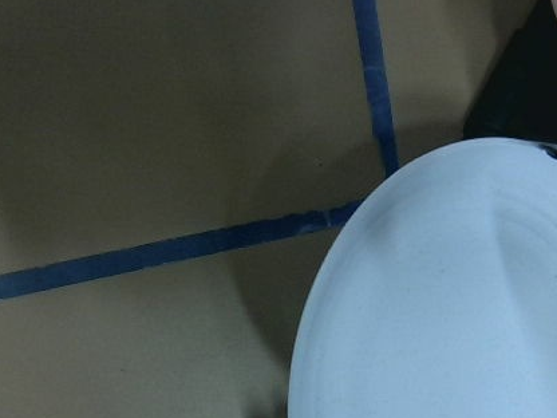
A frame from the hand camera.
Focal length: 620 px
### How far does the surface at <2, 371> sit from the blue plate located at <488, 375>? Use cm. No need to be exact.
Roughly 20 cm.

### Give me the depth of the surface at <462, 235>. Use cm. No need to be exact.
It's 25 cm away.

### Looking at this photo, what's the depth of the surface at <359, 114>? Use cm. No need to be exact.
About 26 cm.

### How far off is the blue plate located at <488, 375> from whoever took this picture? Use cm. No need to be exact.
Approximately 26 cm.

